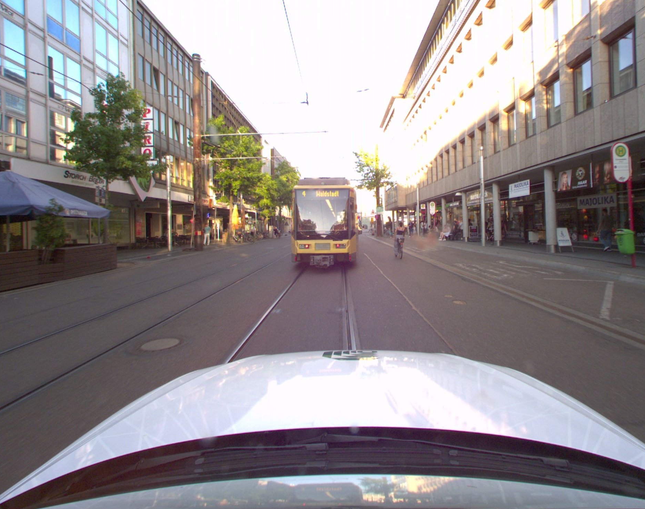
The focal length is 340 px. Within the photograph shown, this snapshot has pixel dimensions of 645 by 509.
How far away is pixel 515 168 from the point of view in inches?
635

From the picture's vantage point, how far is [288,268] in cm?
1271

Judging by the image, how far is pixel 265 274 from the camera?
11412 millimetres

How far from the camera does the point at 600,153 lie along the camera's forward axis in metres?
11.5

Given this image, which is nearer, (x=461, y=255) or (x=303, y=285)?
(x=303, y=285)

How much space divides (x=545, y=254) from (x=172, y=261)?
54.4 ft

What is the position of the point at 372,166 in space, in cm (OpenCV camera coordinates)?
(646, -1109, 4125)

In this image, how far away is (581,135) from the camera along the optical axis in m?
11.3

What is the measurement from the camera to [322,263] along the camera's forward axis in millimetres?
10556

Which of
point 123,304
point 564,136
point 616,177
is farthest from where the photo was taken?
point 564,136

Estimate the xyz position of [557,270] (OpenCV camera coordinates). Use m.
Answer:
(7.28, 0.48, 9.94)

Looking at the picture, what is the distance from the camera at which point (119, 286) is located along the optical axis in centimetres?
984

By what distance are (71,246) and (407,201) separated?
37156 mm

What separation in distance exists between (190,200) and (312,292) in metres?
20.2

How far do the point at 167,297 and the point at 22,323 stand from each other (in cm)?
246

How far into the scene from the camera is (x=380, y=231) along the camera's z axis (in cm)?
4527

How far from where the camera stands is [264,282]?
9.61m

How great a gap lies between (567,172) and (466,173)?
9.99 metres

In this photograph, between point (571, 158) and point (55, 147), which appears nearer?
point (571, 158)

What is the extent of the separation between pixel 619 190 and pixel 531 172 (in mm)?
3591

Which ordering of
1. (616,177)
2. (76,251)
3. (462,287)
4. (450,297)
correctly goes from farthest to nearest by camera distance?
(76,251)
(616,177)
(462,287)
(450,297)

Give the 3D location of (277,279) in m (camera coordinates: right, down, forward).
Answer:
(-1.29, 0.70, 10.20)

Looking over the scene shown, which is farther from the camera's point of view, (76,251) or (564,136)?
(564,136)
